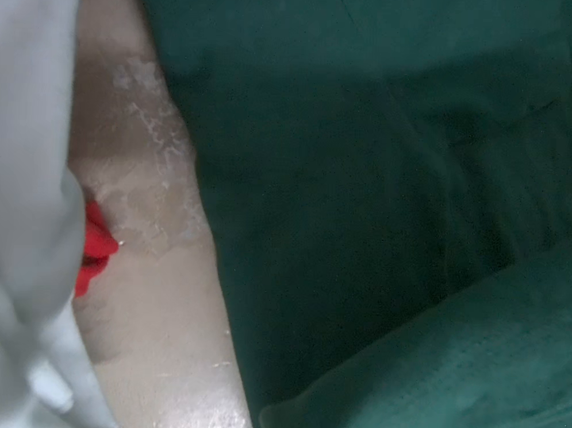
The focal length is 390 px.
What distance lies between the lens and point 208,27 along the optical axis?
0.521ft

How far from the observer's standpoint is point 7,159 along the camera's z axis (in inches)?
4.07

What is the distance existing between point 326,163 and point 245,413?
125mm

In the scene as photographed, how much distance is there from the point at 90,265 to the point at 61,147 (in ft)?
0.177

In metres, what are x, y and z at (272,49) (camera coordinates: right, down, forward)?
(-0.005, -0.062, 0.165)

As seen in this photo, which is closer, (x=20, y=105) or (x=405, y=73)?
(x=20, y=105)

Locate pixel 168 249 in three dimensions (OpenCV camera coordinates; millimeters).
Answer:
(-52, 16, 175)

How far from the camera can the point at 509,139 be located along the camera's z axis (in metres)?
0.198

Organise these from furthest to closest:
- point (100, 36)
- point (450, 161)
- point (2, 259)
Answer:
point (450, 161), point (100, 36), point (2, 259)

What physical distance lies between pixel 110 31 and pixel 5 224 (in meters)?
0.091

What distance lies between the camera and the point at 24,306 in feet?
0.352

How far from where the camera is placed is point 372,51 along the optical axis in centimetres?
17.5

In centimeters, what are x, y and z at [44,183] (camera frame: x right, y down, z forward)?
(-6.3, -0.7, 10.6)

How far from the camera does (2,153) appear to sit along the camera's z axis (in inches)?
4.05

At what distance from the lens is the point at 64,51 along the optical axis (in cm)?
11.2

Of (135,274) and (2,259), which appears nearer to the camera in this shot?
(2,259)

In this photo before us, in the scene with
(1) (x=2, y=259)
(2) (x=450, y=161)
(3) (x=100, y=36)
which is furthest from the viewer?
(2) (x=450, y=161)

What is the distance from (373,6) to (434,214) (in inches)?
3.60

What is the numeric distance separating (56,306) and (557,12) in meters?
0.256

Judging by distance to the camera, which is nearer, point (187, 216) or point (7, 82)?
point (7, 82)

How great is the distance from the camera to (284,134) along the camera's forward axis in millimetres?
171

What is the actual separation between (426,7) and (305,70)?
0.063 m

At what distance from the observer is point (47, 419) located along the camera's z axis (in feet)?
0.355
